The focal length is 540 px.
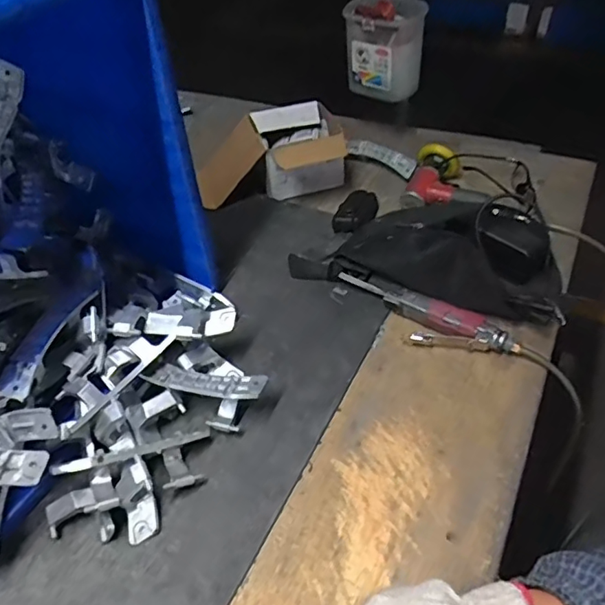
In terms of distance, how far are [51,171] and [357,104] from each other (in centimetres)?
63.9

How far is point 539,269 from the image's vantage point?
0.696 metres

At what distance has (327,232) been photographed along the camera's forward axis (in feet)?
2.808

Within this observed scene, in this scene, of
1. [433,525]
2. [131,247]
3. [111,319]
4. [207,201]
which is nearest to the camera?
[433,525]

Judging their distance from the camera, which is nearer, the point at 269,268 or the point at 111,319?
the point at 111,319

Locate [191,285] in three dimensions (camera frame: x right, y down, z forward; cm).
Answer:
(-14.7, -2.2, 71.4)

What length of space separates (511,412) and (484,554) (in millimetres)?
160

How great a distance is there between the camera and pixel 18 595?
48.2 cm

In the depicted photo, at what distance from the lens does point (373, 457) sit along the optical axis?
1.825 feet

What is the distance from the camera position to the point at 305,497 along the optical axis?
533 mm

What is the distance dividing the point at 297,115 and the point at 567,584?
30.84 inches

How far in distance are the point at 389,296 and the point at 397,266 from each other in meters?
0.043

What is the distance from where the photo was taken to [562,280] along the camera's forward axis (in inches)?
27.71

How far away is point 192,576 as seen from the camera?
48.6cm

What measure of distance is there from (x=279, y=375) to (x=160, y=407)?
145mm

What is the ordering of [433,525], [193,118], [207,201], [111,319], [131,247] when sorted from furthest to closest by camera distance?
[193,118]
[207,201]
[131,247]
[111,319]
[433,525]

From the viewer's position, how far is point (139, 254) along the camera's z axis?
0.755 m

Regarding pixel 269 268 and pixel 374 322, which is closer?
pixel 374 322

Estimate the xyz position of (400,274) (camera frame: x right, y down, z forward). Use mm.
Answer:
(129, -37, 713)

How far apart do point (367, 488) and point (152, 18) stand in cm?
49.9

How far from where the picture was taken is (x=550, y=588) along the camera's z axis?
0.346 meters

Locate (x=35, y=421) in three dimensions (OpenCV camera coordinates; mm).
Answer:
(-246, 109, 497)

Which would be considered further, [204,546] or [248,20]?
[248,20]
